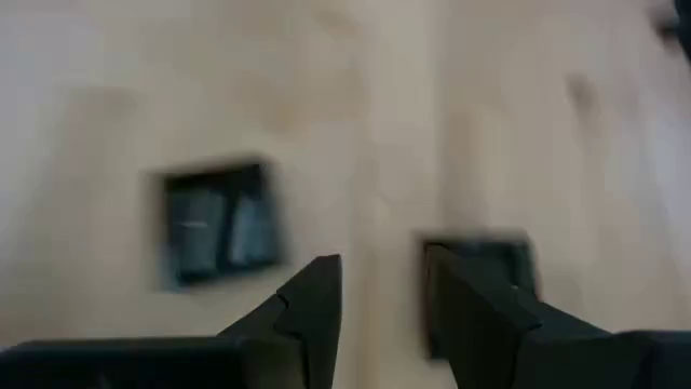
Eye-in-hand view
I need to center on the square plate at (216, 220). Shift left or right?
left
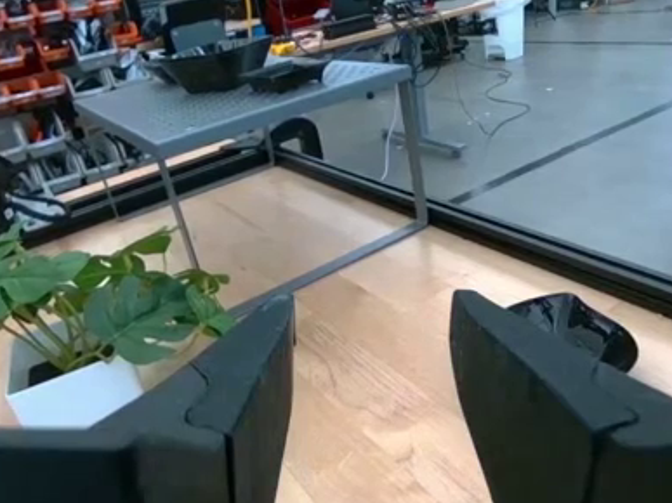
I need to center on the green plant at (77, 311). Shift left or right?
left
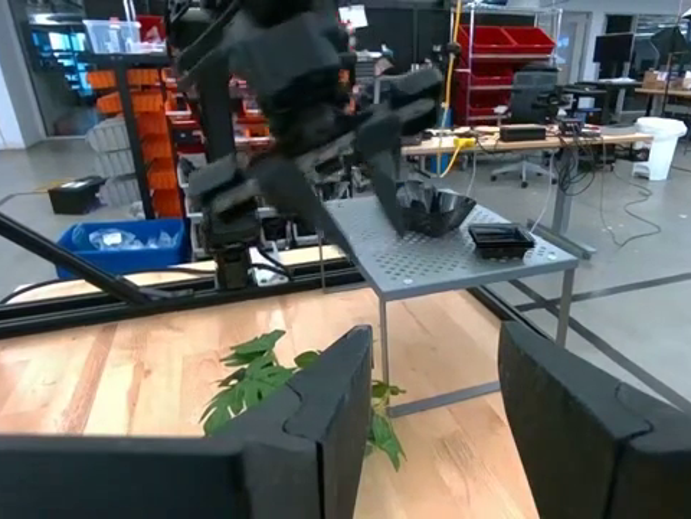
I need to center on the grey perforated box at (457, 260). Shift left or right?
right
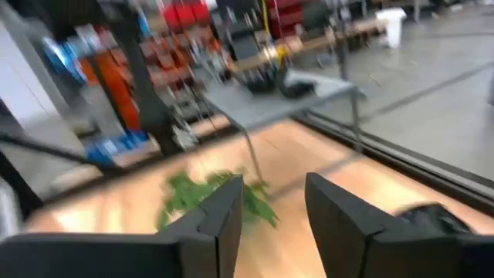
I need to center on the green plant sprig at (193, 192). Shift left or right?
left
